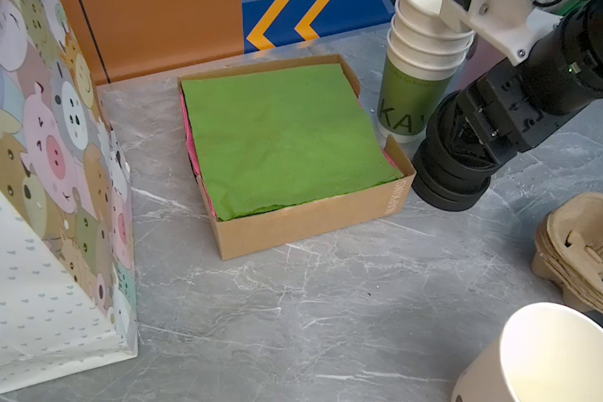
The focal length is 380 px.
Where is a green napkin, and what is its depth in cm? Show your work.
Position in the image: (286, 148)
Endpoints: (197, 152), (368, 115)
Size in pixels = √((368 - 197)² + (152 - 115)²) = 175 px
True size ≈ 19.6 cm
Distance = focal length · true size / size in pixels = 380 · 19.6 / 175 = 42.6 cm
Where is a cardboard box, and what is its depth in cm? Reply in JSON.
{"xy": [245, 235], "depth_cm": 35.4}
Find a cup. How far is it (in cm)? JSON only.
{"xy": [550, 383], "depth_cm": 29.0}
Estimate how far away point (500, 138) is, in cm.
32.4
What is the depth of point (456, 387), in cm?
32.1
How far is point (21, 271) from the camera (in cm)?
19.6
